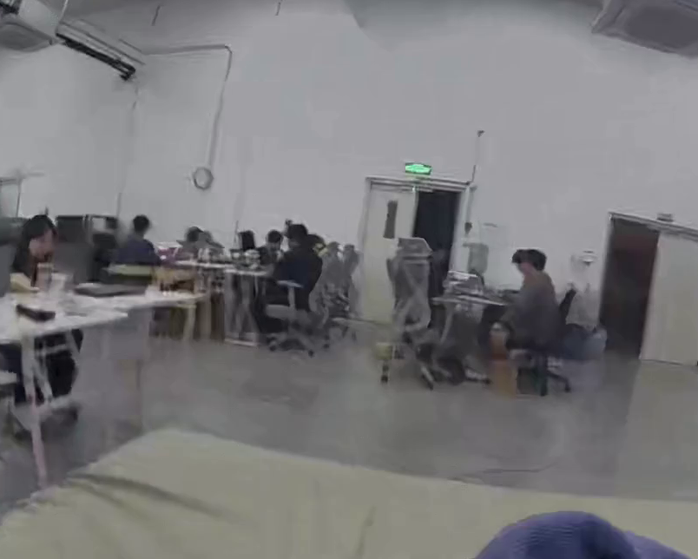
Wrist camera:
1. Need depth of pixel (389,226) from the camera.
7.25 m
2. Need depth of pixel (676,26) from the camera.
3.16 m
3. Need depth of pixel (228,338) from the camera.
5.33 m
